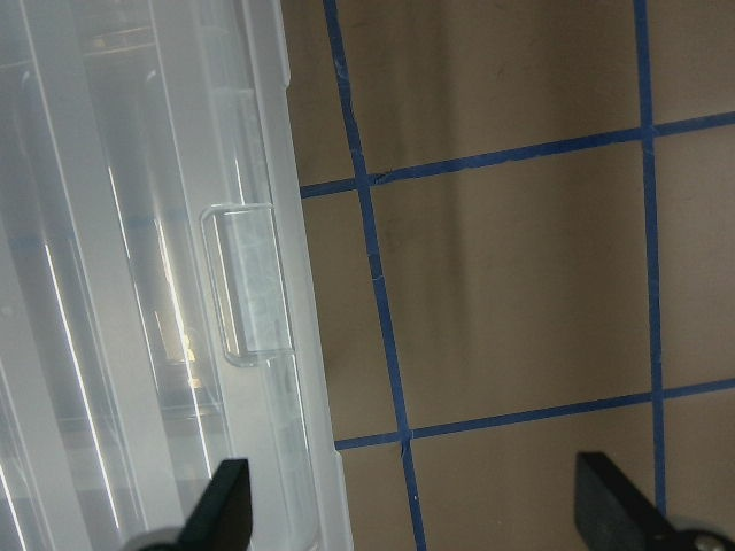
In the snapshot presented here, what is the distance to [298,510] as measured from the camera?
0.34 m

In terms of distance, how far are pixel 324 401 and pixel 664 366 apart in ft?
1.13

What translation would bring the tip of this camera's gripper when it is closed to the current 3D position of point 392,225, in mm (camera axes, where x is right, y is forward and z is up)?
(7, 291, 100)

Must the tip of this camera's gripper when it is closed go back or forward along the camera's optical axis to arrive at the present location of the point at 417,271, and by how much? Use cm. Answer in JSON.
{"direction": "forward", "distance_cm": 30.0}

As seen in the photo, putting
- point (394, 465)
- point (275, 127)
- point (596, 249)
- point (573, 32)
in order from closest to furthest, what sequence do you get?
point (275, 127) < point (573, 32) < point (596, 249) < point (394, 465)

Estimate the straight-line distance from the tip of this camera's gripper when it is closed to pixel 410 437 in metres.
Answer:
0.35

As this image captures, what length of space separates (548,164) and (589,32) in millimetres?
105

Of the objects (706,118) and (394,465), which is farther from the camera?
(394,465)

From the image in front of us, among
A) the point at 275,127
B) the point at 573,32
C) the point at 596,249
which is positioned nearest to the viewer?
the point at 275,127

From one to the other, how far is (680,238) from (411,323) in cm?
24.1

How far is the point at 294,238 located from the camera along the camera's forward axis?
0.887ft

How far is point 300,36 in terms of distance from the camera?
0.41 meters

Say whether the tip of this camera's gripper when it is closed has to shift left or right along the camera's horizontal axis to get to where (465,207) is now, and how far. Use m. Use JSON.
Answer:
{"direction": "right", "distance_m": 0.069}

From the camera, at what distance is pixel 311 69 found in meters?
0.42

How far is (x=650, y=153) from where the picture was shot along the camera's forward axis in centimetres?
43.9

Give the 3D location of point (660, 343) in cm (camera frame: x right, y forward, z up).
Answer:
(26.1, 47.9, -6.1)

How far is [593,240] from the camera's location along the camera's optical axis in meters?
0.46

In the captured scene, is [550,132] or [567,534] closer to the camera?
[550,132]

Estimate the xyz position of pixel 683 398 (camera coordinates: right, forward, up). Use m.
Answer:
(0.290, 0.493, -0.114)

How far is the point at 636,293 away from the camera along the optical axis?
1.535 feet

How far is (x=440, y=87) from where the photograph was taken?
425 millimetres

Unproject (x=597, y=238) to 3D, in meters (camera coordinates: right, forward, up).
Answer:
(0.194, 0.456, 0.032)

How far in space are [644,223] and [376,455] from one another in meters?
0.32

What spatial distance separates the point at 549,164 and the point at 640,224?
95mm

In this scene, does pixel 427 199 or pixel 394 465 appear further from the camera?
pixel 394 465

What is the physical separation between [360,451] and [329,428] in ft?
0.71

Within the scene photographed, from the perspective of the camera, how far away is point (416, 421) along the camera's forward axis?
1.623 feet
